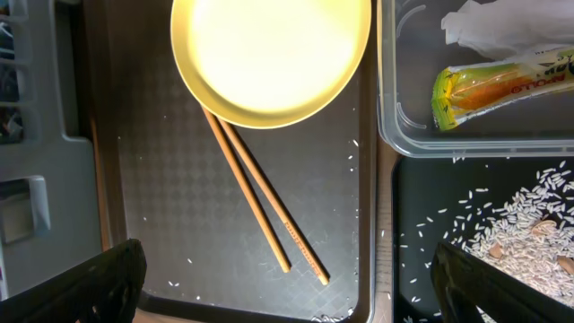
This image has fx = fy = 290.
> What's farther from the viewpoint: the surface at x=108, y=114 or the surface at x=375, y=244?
The surface at x=108, y=114
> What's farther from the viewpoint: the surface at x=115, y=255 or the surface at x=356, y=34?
The surface at x=356, y=34
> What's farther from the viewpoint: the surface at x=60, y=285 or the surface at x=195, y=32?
The surface at x=195, y=32
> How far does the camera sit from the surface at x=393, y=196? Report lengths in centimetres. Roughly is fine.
About 26 cm
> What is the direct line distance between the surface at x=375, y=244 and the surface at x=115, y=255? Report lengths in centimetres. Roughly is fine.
About 24 cm
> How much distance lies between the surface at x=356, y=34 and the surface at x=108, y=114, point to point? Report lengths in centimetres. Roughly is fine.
About 28 cm
